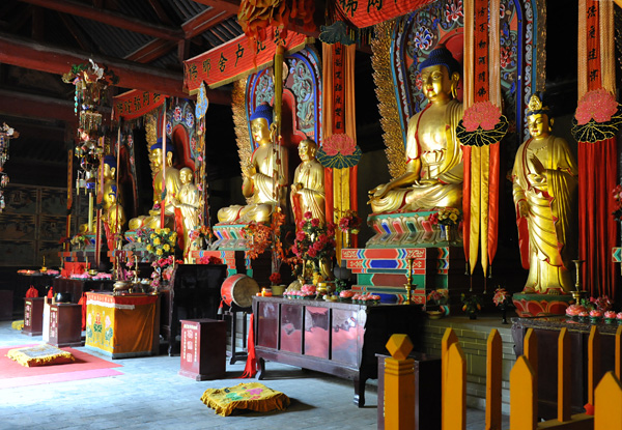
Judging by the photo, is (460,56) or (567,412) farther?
(460,56)

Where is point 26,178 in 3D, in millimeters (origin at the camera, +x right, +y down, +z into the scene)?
(-5864, -748, 12406)

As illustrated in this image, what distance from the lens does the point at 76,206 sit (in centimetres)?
1201

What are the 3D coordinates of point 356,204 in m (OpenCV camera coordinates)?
(0.50, -0.12, 6.70)

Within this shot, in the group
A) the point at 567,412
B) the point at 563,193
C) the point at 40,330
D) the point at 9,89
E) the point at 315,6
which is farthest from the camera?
the point at 9,89

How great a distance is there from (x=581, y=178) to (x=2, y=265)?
11.1 m

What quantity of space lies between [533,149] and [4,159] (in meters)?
7.51

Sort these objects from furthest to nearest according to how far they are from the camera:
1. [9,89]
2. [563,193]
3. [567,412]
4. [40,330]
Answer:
[9,89]
[40,330]
[563,193]
[567,412]

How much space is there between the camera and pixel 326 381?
481 cm

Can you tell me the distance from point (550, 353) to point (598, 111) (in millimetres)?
1953

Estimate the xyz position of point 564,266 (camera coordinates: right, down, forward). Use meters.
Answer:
(1.98, 0.40, 4.69)

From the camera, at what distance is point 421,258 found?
202 inches

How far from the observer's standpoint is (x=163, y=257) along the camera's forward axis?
8.55 m

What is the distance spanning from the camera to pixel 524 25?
17.6 ft

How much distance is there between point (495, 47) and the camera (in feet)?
16.7

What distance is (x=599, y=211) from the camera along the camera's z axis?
173 inches

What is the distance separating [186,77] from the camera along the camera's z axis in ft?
29.6

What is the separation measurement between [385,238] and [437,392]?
3745 mm

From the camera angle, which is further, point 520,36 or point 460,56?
point 460,56

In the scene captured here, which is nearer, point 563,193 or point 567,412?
point 567,412

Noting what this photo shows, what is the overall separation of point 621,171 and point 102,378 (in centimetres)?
425

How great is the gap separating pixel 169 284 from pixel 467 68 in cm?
390

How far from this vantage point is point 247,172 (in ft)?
27.4
